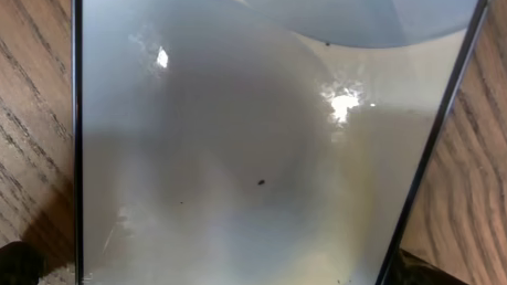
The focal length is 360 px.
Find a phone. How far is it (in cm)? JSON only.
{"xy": [272, 49], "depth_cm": 7.8}
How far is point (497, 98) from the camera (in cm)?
8.2
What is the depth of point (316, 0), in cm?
7.4
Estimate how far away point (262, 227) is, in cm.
9.3
